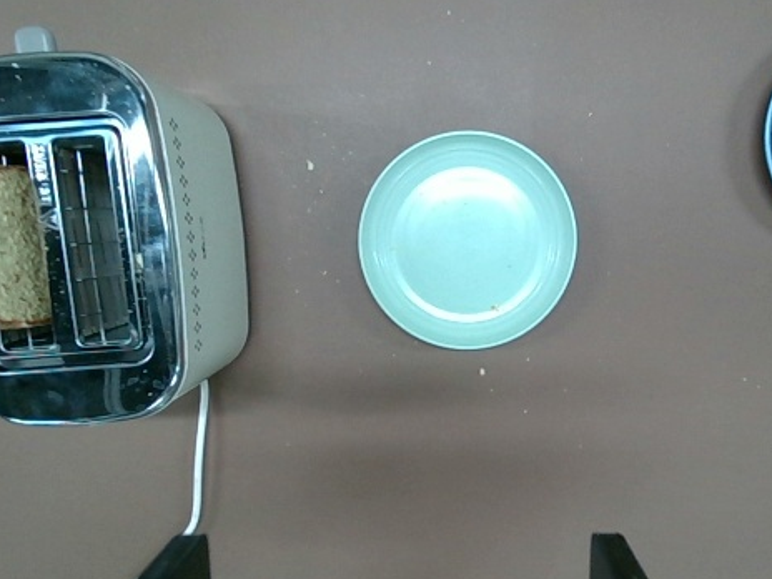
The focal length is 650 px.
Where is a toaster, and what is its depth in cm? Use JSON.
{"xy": [128, 162], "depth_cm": 41.8}
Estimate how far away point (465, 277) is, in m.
0.607
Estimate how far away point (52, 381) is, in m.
0.434
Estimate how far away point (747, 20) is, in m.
0.587
